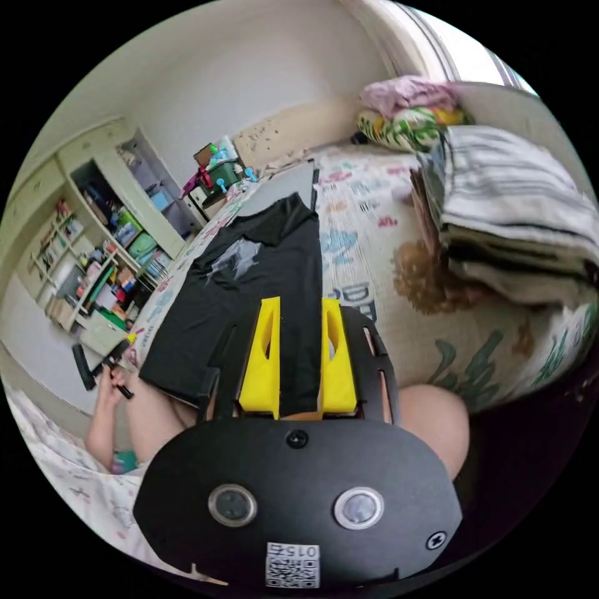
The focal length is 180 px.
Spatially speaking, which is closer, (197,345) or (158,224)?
(197,345)

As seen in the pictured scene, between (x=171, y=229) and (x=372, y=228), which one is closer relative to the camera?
(x=372, y=228)

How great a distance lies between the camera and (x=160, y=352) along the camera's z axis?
1.679 feet

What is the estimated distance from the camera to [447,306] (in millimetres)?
266

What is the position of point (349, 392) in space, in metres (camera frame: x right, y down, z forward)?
(0.020, 0.035, 0.062)

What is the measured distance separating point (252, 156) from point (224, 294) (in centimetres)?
271.5

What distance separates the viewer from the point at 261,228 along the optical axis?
0.709m

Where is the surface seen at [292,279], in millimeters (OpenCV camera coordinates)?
(-14, -62, 456)

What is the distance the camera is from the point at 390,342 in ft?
0.924

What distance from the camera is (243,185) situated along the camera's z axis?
6.030 ft

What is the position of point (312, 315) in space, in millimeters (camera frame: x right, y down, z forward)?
(32, 25, 376)

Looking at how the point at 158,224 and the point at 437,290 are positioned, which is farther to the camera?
the point at 158,224

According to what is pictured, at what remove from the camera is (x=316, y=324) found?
0.359 metres

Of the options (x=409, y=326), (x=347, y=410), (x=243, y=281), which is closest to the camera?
(x=347, y=410)

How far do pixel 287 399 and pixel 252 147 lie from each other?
307.6 cm

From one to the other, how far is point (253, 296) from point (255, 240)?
0.989 feet

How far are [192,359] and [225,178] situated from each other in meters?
2.726

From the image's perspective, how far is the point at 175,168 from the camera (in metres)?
2.202

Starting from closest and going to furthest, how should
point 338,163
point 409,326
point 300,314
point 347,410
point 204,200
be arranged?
point 347,410, point 409,326, point 300,314, point 338,163, point 204,200

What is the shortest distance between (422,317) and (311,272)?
282 millimetres

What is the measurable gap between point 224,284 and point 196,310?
0.137 m

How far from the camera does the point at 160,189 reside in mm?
2459

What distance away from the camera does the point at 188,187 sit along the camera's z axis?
6.890 ft
